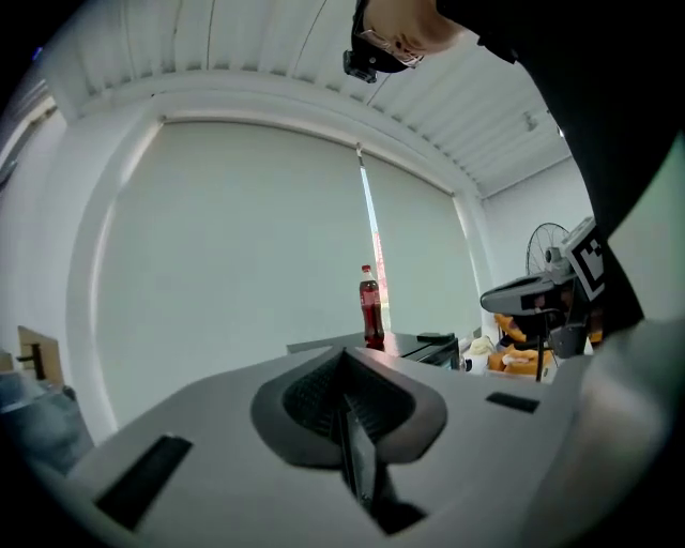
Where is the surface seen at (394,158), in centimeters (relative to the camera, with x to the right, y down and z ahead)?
(53.0, -115.2, 141.3)

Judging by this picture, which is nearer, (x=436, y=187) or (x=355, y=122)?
(x=355, y=122)

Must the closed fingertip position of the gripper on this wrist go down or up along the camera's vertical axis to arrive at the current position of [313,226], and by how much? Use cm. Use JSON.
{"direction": "up", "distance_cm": 31.6}

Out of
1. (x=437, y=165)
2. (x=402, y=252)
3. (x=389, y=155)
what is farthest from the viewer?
(x=437, y=165)

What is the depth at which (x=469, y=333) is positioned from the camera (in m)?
1.49

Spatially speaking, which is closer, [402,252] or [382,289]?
[382,289]

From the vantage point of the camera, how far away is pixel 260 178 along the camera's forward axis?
2.694 ft

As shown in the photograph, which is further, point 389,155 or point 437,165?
point 437,165

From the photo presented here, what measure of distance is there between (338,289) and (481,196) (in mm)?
3312

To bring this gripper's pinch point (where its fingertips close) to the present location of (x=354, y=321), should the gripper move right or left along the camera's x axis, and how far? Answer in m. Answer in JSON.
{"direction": "right", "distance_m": 0.063}

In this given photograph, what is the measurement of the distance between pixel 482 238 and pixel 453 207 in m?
0.59

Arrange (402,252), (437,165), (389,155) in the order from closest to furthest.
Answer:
1. (402,252)
2. (389,155)
3. (437,165)

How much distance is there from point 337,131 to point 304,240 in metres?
1.04

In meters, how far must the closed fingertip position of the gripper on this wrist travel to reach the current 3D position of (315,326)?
0.74

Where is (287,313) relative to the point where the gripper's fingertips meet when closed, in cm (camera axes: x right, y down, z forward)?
(-27.6, 15.0, 64.0)

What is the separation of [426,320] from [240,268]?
132.3 centimetres

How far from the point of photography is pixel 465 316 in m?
1.49

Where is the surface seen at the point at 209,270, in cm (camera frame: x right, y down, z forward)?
(-61.7, -0.5, 62.4)

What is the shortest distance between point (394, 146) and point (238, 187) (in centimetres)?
145.8

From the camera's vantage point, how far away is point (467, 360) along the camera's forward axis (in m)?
1.10

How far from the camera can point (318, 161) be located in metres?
1.04

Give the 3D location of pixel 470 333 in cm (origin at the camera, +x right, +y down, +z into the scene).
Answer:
(146.9, 71.4, 150.3)

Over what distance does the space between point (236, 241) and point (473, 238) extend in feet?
8.49

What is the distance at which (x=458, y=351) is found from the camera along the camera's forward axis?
13.40 inches

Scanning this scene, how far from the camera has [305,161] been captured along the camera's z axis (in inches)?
38.92

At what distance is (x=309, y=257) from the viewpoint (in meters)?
0.86

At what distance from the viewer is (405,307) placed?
1.10 meters
